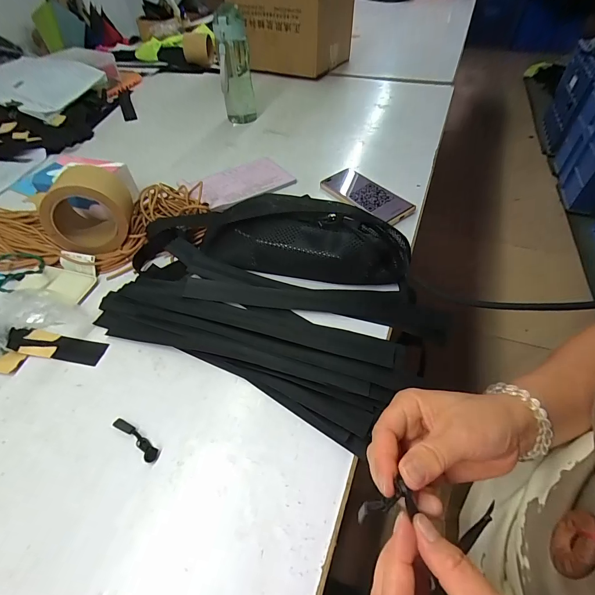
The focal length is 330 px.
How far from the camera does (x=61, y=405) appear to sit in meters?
0.357

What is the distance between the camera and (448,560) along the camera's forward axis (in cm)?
18.5

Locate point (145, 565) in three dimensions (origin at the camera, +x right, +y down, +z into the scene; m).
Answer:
(-0.122, 0.215, 0.267)

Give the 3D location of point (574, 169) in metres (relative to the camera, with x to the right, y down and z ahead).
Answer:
(1.443, -0.665, 1.735)

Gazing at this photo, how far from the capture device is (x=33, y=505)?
29.3cm

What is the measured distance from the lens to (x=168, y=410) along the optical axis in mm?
350

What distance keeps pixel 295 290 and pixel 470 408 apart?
10.14 inches

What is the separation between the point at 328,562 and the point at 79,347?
35.1 centimetres

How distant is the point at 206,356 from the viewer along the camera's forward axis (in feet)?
1.259

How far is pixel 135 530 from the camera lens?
28.2 centimetres

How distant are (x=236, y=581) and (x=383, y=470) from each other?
15.5cm

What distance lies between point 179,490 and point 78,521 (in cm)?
8.3

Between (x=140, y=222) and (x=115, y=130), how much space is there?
1.414 ft

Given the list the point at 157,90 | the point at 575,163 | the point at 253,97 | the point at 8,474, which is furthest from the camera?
the point at 575,163

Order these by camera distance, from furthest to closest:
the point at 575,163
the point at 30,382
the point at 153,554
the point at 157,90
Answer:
the point at 575,163
the point at 157,90
the point at 30,382
the point at 153,554

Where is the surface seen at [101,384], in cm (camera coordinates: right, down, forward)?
(-21.7, 9.7, 37.0)

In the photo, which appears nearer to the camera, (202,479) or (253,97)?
(202,479)

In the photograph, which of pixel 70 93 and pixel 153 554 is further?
pixel 70 93

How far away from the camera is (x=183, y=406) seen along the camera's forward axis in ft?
1.158

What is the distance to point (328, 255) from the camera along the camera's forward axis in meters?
0.424

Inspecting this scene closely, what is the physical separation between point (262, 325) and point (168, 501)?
195 mm

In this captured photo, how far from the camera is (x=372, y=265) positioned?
16.98 inches

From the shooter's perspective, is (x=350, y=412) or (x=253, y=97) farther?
(x=253, y=97)
